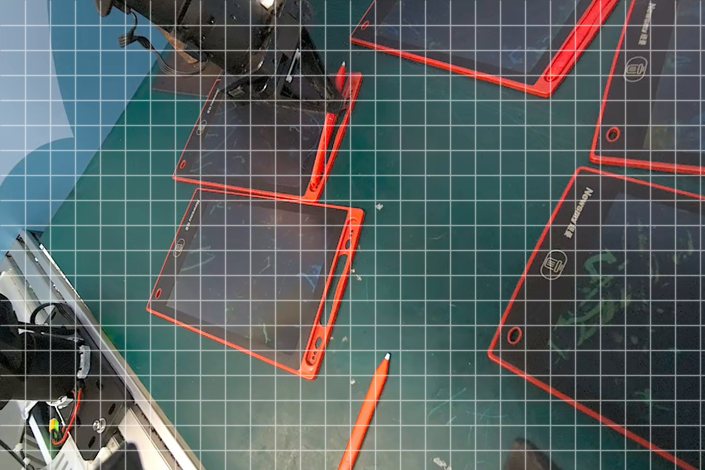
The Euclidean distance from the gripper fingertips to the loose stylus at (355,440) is 20.0cm.
